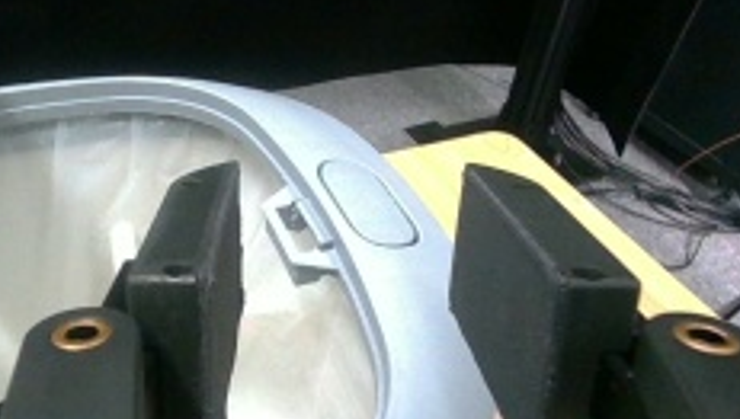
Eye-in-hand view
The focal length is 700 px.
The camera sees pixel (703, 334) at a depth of 7.6cm.
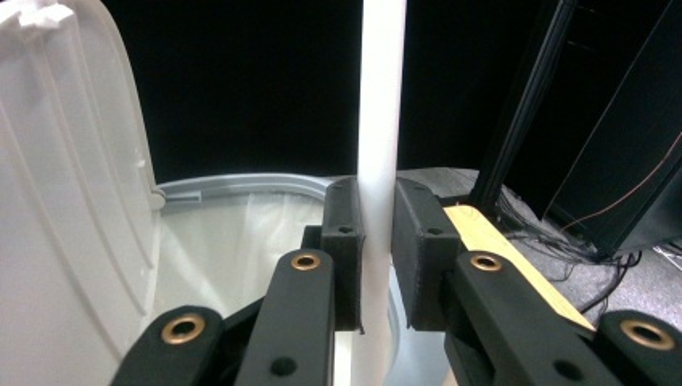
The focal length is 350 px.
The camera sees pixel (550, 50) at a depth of 123.7cm.
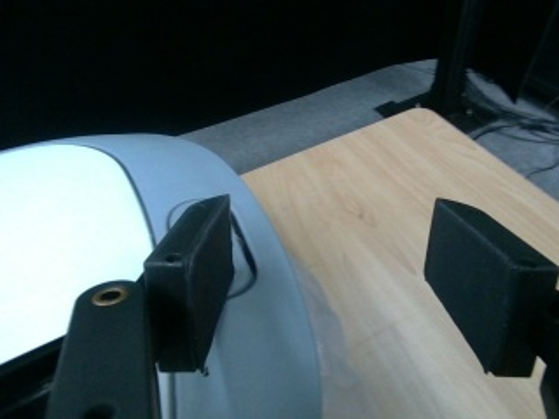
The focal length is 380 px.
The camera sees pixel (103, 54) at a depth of 104.8cm.
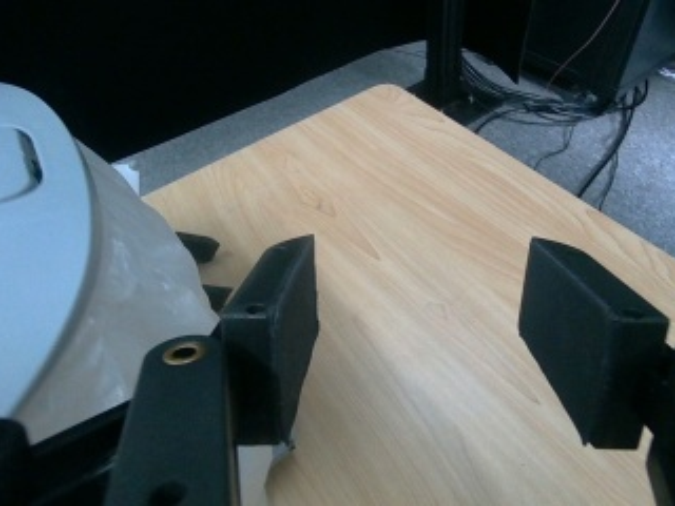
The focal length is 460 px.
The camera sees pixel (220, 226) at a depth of 47.1cm.
